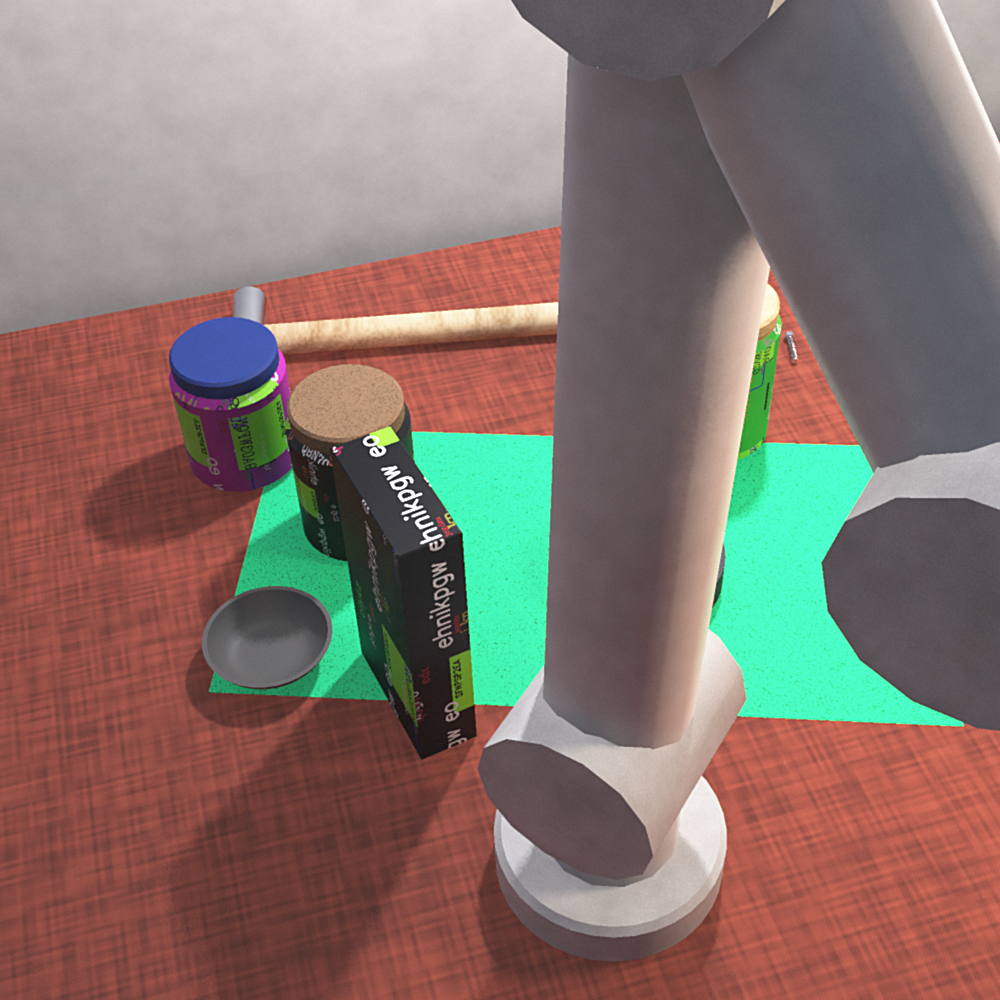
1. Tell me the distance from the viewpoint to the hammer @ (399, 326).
114.3 cm
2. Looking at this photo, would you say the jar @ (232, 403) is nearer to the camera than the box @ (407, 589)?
Nope
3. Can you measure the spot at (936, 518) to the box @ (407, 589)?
38.9 cm
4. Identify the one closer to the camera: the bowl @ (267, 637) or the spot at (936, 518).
The spot at (936, 518)
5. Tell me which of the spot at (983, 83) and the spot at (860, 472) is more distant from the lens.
The spot at (983, 83)
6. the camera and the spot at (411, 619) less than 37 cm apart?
Nope
